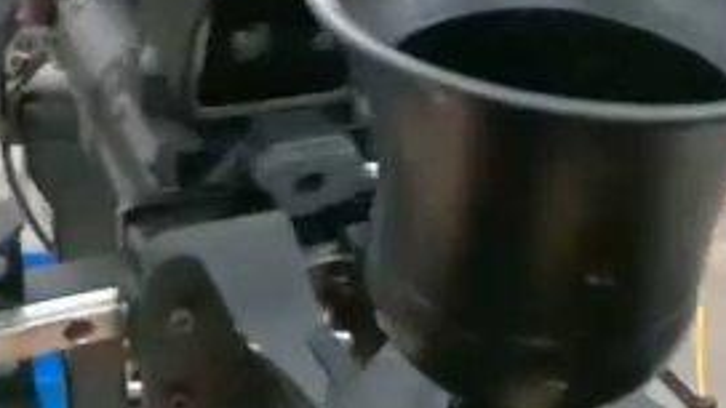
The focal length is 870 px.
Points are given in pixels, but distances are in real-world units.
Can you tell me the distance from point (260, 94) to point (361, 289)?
0.05 meters

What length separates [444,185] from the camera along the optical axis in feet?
0.20

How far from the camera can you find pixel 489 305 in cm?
6.4

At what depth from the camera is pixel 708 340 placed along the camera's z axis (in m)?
3.20

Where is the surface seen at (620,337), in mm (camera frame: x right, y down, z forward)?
(20, 10, 65)

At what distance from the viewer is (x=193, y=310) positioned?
169mm

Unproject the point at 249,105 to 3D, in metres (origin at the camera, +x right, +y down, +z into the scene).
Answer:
(-0.024, -0.021, 0.187)

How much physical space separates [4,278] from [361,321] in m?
0.07

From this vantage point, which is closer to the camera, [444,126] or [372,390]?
[444,126]

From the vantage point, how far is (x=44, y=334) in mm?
169

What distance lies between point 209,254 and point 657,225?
118mm

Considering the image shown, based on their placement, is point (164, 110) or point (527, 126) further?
point (164, 110)

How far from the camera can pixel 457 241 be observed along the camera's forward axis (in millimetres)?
62

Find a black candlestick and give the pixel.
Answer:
(593, 110)

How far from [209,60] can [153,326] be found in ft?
0.18

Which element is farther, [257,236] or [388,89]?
[257,236]

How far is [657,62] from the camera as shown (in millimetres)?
76

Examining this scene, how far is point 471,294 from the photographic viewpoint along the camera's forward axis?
0.07m
